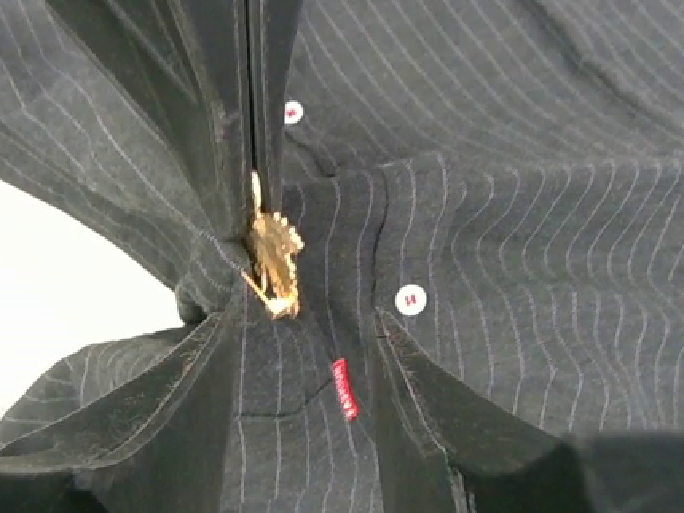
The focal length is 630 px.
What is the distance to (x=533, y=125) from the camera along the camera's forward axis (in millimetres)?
323

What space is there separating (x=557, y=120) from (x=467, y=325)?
5.27 inches

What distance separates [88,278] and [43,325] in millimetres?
36

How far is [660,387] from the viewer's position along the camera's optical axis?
0.304m

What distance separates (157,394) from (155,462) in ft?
0.057

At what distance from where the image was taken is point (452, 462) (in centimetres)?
6.3

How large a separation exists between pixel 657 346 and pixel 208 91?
0.266 metres

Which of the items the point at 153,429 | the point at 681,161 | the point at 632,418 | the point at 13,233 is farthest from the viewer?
the point at 13,233

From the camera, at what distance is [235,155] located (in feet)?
0.451

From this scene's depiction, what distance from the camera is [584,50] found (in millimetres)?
321

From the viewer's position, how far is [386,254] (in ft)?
0.749

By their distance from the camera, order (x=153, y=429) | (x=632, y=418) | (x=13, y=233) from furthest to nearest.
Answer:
(x=13, y=233), (x=632, y=418), (x=153, y=429)

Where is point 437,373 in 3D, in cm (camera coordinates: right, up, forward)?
(1.6, -1.9, 10.5)

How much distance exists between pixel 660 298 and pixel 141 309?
266mm

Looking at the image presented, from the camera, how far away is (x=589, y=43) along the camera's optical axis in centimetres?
32.1

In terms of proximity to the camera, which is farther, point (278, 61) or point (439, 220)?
point (439, 220)

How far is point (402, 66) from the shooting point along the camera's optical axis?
1.080 feet

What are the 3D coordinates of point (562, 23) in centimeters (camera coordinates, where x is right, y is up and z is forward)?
(11.4, 12.1, 32.2)

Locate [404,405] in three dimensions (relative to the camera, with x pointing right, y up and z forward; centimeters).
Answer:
(0.9, -2.1, 9.1)

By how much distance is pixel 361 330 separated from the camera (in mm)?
240

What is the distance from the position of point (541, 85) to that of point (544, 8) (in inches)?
1.57

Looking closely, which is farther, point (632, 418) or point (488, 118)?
point (488, 118)

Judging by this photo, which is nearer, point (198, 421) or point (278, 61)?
point (198, 421)
